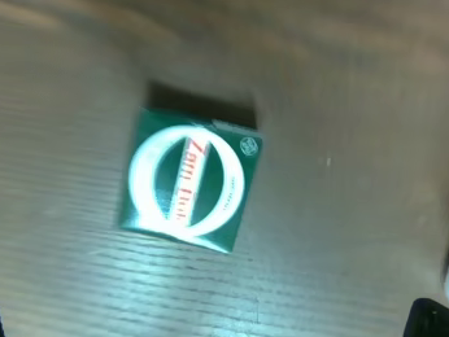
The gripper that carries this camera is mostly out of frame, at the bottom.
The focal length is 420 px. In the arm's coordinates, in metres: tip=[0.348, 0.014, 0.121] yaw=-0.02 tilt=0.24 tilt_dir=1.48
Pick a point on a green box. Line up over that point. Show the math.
Green box: at (195, 156)
Going straight down, the gripper lands at: (188, 190)
Gap right in the image: about 0.003 m
Gap up in the image: about 0.018 m
Image right, in the arm's axes = (cos(yaw), sin(yaw)) = (cos(-0.02), sin(-0.02)) = (1.000, -0.020)
Image up, in the arm's axes = (-sin(yaw), cos(yaw)) = (0.020, 1.000)
Move = gap right * image right + gap up * image up = 0.003 * (1.000, -0.020) + 0.018 * (0.020, 1.000) = (0.003, 0.018) m
Goal = tip + move = (0.348, 0.014) + (0.003, 0.018) = (0.351, 0.032) m
Length of the move = sqrt(0.003^2 + 0.018^2) = 0.018 m
Lined up already (within 0.02 m)? 0.018 < 0.02, so yes
